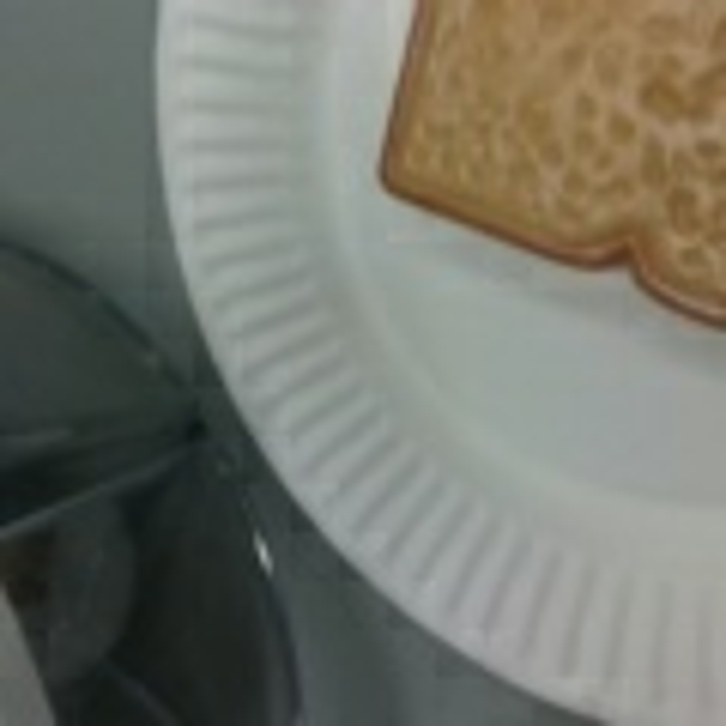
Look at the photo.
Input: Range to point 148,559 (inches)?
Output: 10.7 inches
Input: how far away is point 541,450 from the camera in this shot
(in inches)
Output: 7.6 inches
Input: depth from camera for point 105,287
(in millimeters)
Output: 272 millimeters
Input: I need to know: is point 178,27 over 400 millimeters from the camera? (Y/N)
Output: N
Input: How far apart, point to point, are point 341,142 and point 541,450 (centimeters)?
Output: 8.2 centimeters
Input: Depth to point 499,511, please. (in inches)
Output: 7.8 inches
